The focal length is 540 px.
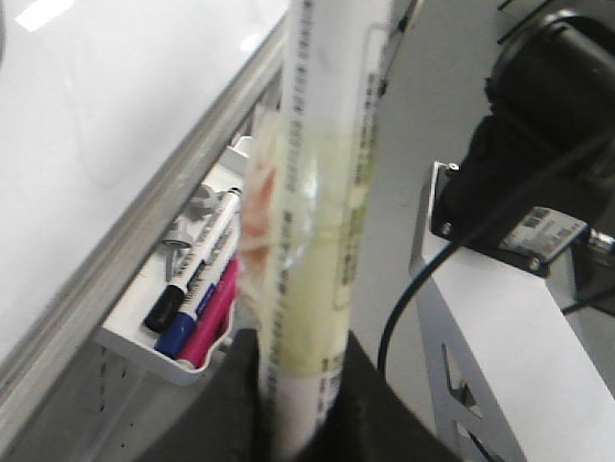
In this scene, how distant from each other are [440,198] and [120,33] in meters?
0.279

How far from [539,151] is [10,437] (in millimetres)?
312

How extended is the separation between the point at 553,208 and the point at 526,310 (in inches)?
3.30

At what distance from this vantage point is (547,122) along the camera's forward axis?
1.076 ft

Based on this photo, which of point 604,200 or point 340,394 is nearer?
point 340,394

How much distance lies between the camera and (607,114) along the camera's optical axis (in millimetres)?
306

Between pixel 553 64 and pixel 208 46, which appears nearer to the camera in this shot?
pixel 208 46

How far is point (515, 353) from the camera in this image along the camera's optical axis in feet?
1.328

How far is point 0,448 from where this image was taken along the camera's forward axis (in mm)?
163

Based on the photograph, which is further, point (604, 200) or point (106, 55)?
point (604, 200)

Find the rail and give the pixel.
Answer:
(153, 352)

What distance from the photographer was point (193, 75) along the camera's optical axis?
262mm

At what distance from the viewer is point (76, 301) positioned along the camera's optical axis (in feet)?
0.633

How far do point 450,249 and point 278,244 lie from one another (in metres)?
0.276

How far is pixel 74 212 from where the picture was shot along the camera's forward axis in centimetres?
19.7

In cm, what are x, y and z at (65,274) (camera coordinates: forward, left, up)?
(19.2, 8.6, -1.5)

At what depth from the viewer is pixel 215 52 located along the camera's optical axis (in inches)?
10.99

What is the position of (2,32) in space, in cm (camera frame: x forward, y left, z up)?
(17.9, 10.2, 6.6)
